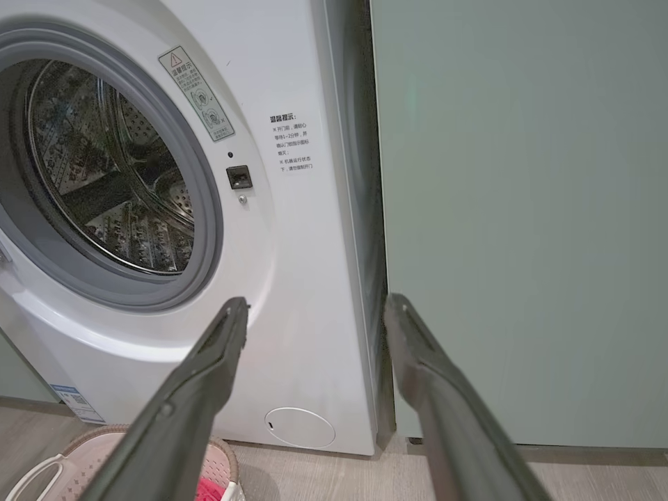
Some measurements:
Looking at this photo, what's the depth of the cabinets at (564, 223)?
Answer: 30.1 cm
Camera-to-spot at (218, 291) range?
Answer: 42.2 cm
nearer the camera? the spot at (92, 401) or the spot at (198, 293)
Answer: The spot at (198, 293)
Which one is less deep in the scene, the spot at (536, 271) or the spot at (170, 312)?
Answer: The spot at (536, 271)
